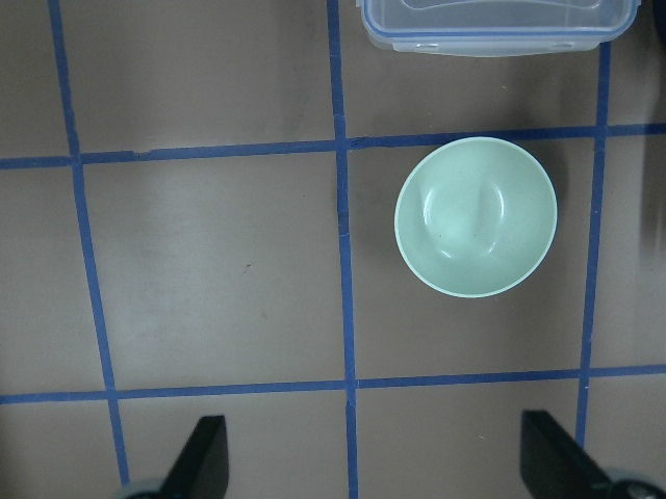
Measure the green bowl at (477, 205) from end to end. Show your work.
Real size ≈ 13.3 cm
Edges: (394, 217), (556, 217)
Apparent size = 556 − 394 = 162 px
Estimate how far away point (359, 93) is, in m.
0.433
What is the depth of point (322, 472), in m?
0.514
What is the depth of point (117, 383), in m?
0.492
